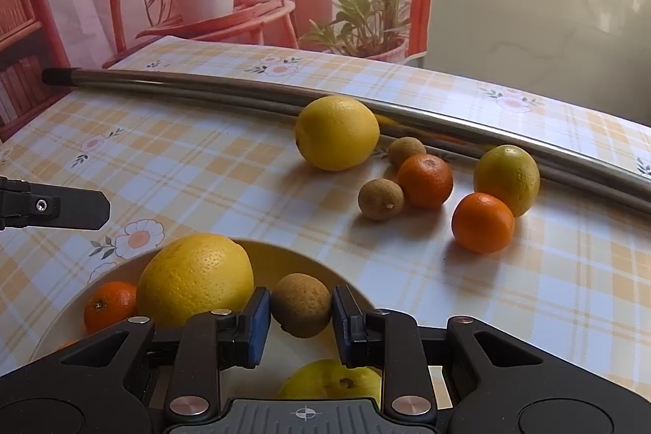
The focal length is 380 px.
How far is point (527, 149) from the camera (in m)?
0.241
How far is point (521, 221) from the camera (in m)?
0.227
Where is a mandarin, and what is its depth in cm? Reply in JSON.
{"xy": [109, 306], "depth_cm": 16.9}
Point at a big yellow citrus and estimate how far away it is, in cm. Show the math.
Location: (336, 132)
Edge pixels: (296, 143), (378, 122)
Apparent size = √((378 − 296)² + (143 − 122)²) = 85 px
True size ≈ 6.0 cm
Depth = focal length × true size / apparent size = 380 × 6.0 / 85 = 26.8 cm
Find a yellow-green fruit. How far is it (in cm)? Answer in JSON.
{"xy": [329, 379], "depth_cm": 12.5}
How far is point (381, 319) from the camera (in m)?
0.097
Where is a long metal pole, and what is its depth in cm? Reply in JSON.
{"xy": [218, 91], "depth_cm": 36.0}
